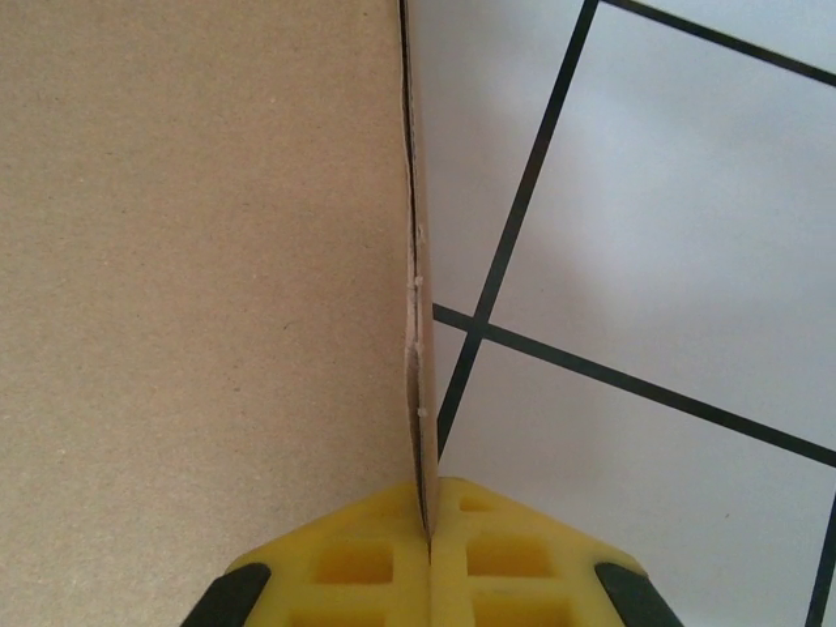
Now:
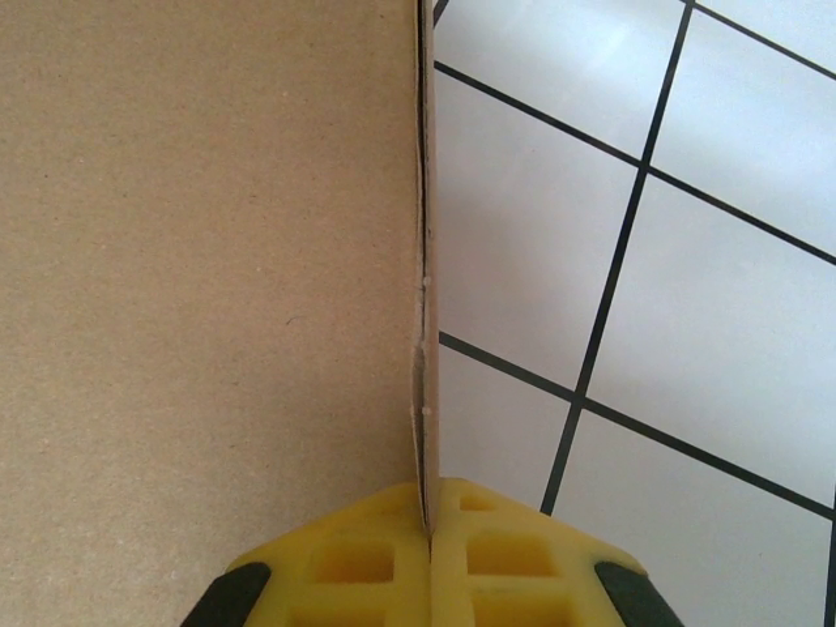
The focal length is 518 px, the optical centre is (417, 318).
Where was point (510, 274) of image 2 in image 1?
[387, 168]
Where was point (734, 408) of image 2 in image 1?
[708, 326]
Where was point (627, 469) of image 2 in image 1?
[543, 414]
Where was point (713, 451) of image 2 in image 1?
[671, 385]
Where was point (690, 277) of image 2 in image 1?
[654, 147]
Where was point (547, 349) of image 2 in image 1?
[437, 263]
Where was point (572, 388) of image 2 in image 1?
[470, 313]
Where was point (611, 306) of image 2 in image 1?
[532, 198]
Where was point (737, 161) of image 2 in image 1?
out of view
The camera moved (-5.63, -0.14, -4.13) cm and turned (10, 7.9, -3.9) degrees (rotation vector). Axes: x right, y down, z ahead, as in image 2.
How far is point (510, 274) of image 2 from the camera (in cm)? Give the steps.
In image 1: (387, 168)
Lens distortion: small
With the camera's turn undone = (387, 168) rotated by (-10, -7.9, 3.9) degrees = (324, 257)
Disparity in x = 324 - 510 = -186 px
Pixels from centre = 324 - 417 = -93 px
Depth = (focal length × move right - pixels from centre × move ahead) / disparity = (518 × (-5.63) - (-93) × (-4.13)) / (-186) = (-2916.34 - 384.09) / (-186) = -3300.43 / (-186) = 17.7 cm
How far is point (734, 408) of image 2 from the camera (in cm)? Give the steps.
In image 1: (708, 326)
Lens distortion: small
With the camera's turn undone = (708, 326) rotated by (-10, -7.9, 3.9) degrees = (621, 431)
Disparity in x = 621 - 734 = -113 px
Pixels from centre = 621 - 417 = 204 px
Depth = (focal length × move right - pixels from centre × move ahead) / disparity = (518 × (-5.63) - 204 × (-4.13)) / (-113) = (-2916.34 - (-842.52)) / (-113) = -2073.82 / (-113) = 18.4 cm
